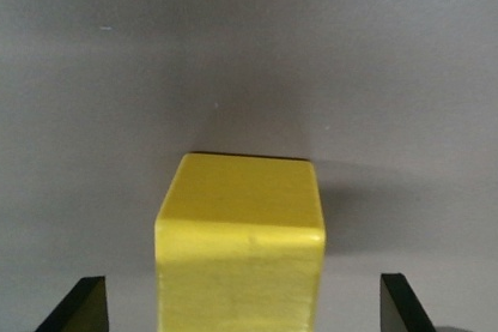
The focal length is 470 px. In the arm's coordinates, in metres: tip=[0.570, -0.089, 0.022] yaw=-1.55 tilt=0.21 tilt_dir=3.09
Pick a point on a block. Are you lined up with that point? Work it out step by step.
Block: at (238, 251)
Spot straight below the gripper: (244, 283)
Offset right in the picture ~ 0.001 m
Offset up in the picture ~ 0.029 m
Picture right, in the arm's axes = (cos(yaw), sin(yaw)) = (cos(-1.55), sin(-1.55)) = (0.021, -1.000)
Picture up, in the arm's axes = (-sin(yaw), cos(yaw)) = (1.000, 0.021)
Move = offset right * picture right + offset up * picture up = 0.001 * (0.021, -1.000) + 0.029 * (1.000, 0.021) = (0.029, 0.000) m
New position = tip + move = (0.570, -0.089) + (0.029, 0.000) = (0.599, -0.089) m
Length of the move = sqrt(0.029**2 + 0.000**2) = 0.029 m
Lined up (within 0.02 m)? 0.029 >= 0.02, so no
